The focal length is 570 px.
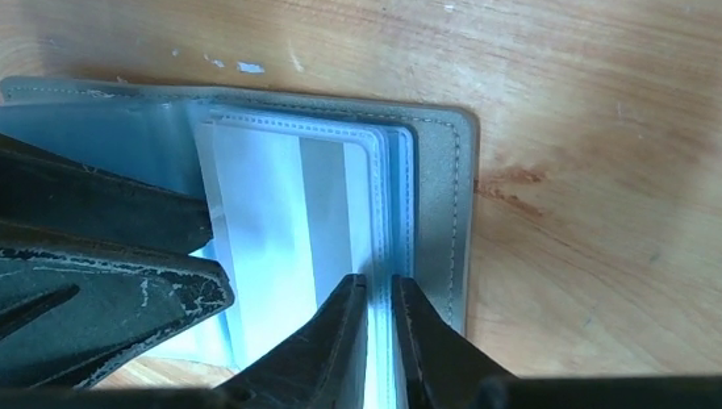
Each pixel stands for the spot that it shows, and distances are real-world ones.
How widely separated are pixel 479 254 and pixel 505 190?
20mm

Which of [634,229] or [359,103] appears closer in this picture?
[634,229]

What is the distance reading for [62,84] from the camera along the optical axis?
0.191 metres

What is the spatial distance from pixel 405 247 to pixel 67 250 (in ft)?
0.257

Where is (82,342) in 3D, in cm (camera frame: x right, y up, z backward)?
(-6.5, -3.2, -13.2)

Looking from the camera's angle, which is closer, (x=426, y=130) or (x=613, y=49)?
(x=613, y=49)

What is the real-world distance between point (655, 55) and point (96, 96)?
157mm

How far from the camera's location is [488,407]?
0.124 ft

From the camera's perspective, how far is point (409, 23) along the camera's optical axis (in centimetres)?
12.8

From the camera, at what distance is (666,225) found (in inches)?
4.62

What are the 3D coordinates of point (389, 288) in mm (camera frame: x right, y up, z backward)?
(8, -23, -151)

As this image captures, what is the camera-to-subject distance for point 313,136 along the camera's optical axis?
0.464 feet

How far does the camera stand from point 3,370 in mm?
127

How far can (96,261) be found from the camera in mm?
125

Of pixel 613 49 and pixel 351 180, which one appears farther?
pixel 351 180

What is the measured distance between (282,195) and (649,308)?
9.5 cm

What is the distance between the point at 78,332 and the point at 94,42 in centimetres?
9.6

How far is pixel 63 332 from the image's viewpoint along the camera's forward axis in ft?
0.425

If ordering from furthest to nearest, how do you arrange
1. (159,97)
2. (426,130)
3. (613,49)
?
(159,97)
(426,130)
(613,49)

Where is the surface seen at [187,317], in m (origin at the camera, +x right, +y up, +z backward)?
(-0.043, -0.028, -0.141)

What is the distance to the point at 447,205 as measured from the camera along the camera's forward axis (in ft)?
0.457

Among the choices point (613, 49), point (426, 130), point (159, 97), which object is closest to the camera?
point (613, 49)
